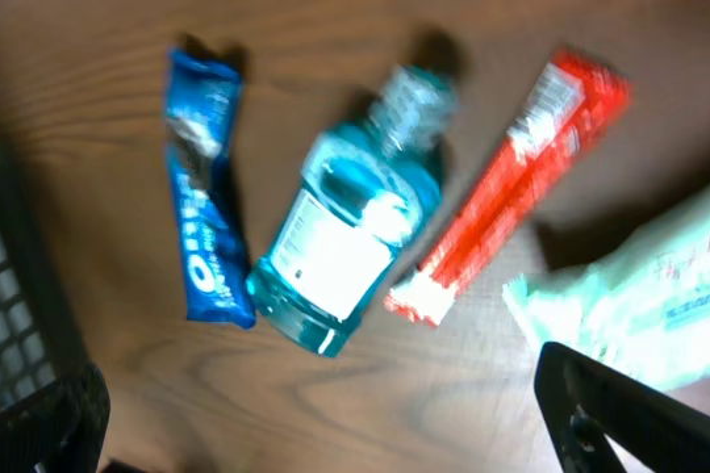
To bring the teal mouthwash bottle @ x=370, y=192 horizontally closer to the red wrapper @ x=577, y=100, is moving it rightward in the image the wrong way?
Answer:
no
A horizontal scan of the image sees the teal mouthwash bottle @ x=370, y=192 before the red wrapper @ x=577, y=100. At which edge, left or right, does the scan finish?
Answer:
right
